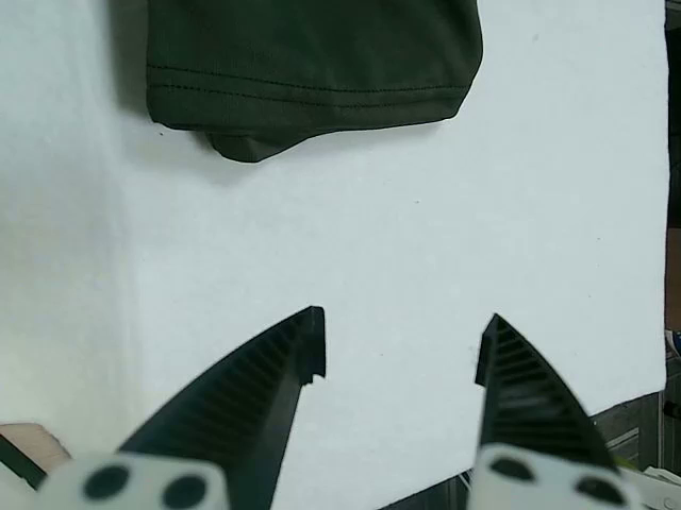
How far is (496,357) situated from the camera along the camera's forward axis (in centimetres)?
10.8

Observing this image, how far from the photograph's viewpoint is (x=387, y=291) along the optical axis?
259mm

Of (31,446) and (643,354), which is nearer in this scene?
(31,446)

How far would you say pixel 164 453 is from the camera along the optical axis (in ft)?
0.267

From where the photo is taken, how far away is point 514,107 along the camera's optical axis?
0.295 meters

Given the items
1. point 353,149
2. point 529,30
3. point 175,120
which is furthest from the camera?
point 529,30

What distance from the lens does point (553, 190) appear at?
31.5 cm

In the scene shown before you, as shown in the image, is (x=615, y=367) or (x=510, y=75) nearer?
(x=510, y=75)

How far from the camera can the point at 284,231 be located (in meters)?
0.229

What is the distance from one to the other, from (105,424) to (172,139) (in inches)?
4.77

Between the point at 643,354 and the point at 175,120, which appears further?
the point at 643,354

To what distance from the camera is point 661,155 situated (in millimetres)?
370

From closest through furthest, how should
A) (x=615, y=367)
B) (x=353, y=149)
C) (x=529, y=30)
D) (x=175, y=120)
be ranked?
(x=175, y=120) → (x=353, y=149) → (x=529, y=30) → (x=615, y=367)

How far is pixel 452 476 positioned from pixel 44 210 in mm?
257

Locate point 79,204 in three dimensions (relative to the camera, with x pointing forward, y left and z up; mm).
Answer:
(189, 106, 20)

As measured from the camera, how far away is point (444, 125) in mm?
270

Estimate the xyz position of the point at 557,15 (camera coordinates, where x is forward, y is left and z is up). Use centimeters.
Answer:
(30.7, -13.1, 15.3)

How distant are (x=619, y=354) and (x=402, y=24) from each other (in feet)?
0.942

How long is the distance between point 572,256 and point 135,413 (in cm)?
28.0

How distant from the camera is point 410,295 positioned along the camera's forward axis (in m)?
0.266

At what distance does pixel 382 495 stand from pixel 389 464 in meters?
0.017

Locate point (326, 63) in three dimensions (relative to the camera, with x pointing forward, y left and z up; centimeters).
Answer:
(20.7, 1.1, 8.3)

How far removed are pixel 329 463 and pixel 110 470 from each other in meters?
0.190
